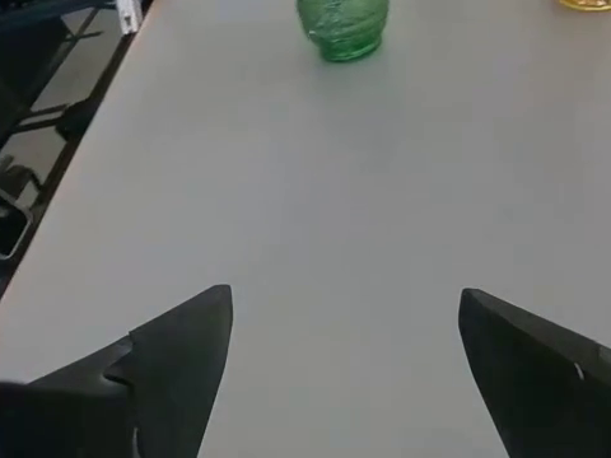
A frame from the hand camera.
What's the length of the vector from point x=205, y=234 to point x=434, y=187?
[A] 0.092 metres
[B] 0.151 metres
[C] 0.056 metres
B

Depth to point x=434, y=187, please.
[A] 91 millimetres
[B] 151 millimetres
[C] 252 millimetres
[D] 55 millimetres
C

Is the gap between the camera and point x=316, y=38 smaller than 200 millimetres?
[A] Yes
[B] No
B

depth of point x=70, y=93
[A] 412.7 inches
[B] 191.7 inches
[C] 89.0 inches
C

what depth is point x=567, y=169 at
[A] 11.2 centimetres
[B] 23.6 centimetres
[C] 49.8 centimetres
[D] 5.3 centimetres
B

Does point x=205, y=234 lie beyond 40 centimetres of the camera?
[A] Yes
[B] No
B

